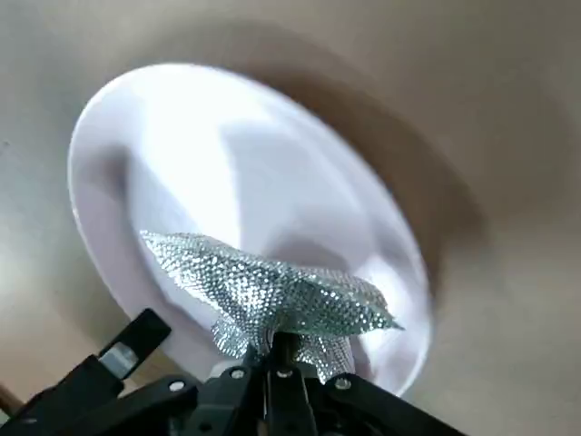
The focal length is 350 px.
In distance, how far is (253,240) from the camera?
16.6 centimetres

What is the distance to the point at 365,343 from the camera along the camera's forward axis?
0.165 metres

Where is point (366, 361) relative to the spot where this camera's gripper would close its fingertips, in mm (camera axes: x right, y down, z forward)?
(44, 14, 12)

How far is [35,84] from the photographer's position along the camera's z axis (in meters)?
0.187

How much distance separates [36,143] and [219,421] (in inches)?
8.46

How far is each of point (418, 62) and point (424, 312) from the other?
0.294ft

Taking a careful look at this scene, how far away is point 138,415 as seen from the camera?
8.9 cm

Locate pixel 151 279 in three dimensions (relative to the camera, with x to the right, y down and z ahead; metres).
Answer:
(-0.087, 0.037, 0.216)

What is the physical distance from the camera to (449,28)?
0.094 meters

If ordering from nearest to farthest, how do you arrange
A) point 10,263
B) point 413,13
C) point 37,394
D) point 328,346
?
point 413,13 < point 328,346 < point 37,394 < point 10,263

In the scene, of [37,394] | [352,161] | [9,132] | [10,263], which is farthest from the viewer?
[10,263]

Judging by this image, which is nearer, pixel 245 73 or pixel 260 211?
pixel 245 73

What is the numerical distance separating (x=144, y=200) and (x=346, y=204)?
4.45 inches

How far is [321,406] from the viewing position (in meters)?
0.098

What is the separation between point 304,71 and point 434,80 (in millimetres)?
42

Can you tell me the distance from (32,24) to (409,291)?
0.691 ft

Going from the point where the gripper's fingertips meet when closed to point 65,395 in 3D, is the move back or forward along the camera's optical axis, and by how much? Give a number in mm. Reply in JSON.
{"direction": "forward", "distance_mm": 33}

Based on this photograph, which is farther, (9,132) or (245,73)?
(9,132)

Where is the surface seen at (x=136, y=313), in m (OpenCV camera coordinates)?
(-0.095, 0.058, 0.214)

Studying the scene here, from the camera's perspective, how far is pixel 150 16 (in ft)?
0.445

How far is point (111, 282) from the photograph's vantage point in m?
0.209

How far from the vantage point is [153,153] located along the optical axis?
16.8 centimetres

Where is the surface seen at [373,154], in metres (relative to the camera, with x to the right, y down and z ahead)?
(0.028, -0.022, 0.121)

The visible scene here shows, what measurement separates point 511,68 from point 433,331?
99mm

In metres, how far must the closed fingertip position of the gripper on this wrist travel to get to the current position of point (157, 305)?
0.096

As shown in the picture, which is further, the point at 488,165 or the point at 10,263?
the point at 10,263

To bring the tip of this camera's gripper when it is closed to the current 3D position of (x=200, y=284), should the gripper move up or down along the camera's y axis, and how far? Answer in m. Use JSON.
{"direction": "up", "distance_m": 0.030}
